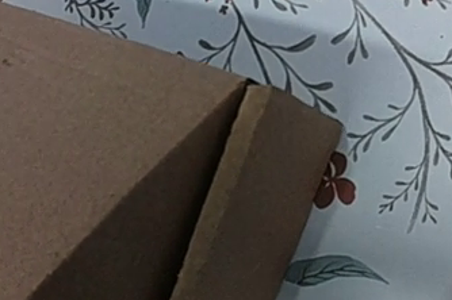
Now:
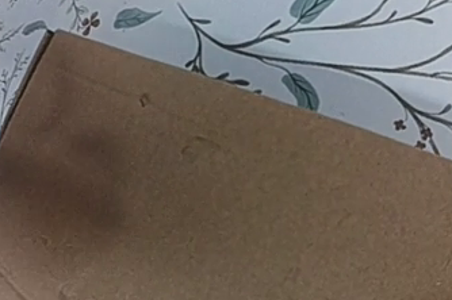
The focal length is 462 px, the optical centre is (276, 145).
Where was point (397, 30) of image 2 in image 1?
out of view
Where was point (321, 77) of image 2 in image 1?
out of view
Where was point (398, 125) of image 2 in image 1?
out of view
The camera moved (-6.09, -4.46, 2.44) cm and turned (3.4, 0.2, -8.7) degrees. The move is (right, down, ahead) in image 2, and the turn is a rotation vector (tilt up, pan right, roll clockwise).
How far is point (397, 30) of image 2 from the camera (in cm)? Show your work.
Same point in image 1: out of view, so can't triangulate
Depth by eye ≈ 16.3 cm
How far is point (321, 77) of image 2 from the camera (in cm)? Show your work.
Same point in image 1: out of view, so can't triangulate
Depth by eye ≈ 17.1 cm
